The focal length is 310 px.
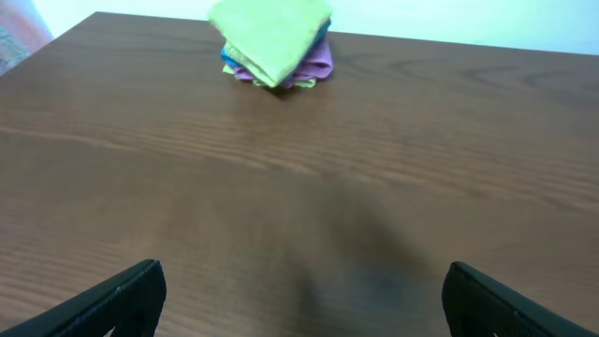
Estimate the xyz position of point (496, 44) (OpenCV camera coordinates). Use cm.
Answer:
(35.2, -22.5, 54.3)

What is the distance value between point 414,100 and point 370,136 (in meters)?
0.105

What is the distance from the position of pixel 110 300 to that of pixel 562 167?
456 mm

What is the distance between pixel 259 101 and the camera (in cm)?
42.9

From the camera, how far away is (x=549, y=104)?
0.432 metres

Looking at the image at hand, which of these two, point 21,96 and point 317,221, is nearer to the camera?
point 317,221

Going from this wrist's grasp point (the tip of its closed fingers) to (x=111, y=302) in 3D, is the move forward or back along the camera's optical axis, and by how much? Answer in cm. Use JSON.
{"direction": "back", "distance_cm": 2.4}

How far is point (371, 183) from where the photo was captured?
33.7 cm

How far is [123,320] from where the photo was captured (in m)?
0.077

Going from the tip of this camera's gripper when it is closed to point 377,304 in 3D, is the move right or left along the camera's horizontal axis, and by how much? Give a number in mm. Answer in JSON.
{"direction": "right", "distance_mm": 65}

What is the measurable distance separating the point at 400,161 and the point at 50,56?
586 mm

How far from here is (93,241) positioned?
289 millimetres

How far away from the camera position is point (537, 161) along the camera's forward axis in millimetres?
361

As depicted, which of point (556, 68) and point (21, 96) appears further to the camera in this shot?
point (556, 68)

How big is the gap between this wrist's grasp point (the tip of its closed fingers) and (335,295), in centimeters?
18.2

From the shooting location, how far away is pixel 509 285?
10.45 inches

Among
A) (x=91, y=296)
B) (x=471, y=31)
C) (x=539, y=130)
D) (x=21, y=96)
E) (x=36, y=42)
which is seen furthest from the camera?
(x=36, y=42)

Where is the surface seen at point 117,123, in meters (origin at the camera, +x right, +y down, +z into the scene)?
(-0.242, -0.061, 0.397)

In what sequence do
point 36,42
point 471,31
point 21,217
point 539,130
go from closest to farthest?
1. point 21,217
2. point 539,130
3. point 471,31
4. point 36,42

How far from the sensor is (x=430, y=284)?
0.266 m

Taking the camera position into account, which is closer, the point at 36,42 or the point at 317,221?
the point at 317,221

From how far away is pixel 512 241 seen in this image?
0.293 meters

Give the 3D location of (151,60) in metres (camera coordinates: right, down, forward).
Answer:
(-0.249, -0.180, 0.498)

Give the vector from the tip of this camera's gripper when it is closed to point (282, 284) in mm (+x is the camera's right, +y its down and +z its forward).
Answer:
(-16, 67, 170)

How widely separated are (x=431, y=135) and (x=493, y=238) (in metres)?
0.146

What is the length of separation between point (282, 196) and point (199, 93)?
0.726 feet
